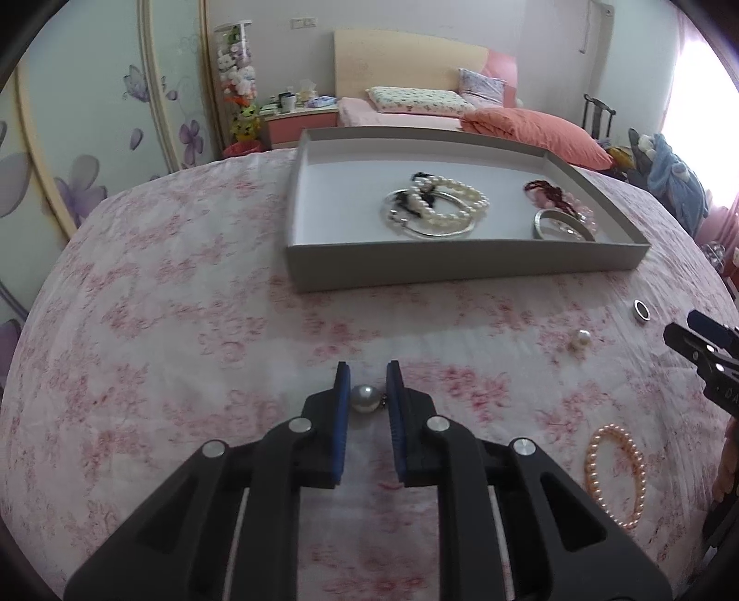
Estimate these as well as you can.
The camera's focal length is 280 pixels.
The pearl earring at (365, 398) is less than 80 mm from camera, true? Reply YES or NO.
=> NO.
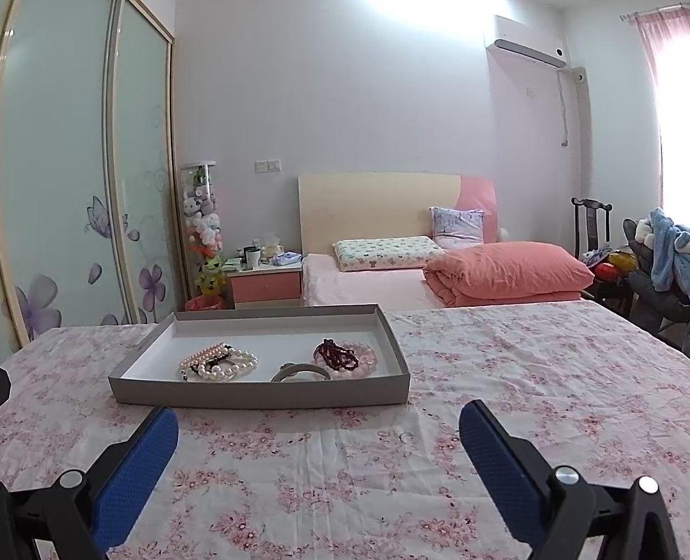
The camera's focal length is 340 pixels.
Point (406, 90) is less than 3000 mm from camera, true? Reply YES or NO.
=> YES.
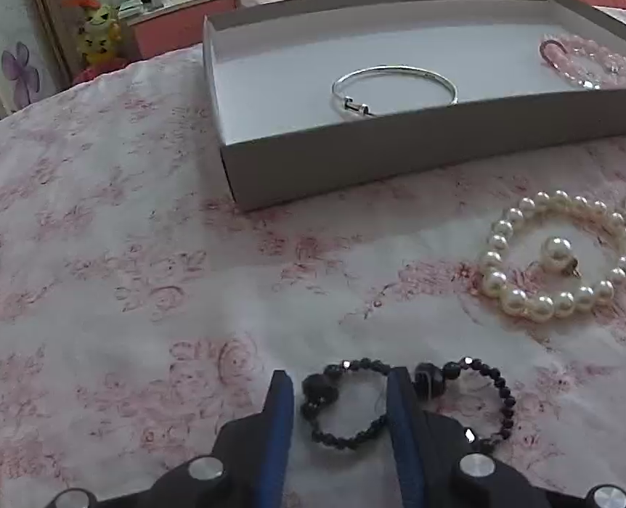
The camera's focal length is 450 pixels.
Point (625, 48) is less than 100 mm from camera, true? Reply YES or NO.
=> NO.
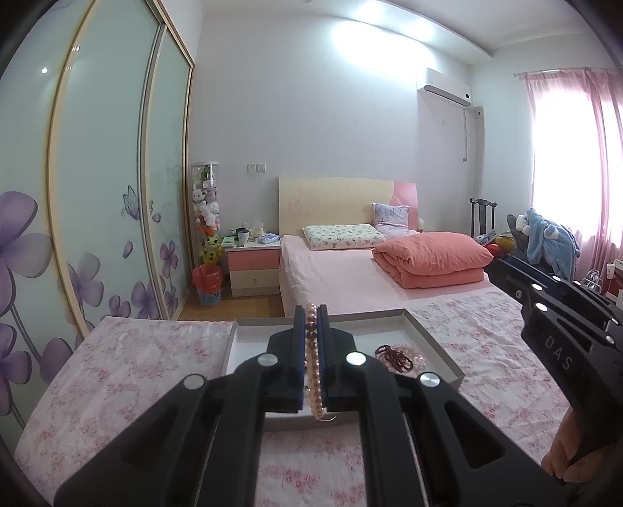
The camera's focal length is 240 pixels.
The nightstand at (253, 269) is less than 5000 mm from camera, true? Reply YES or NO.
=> YES.
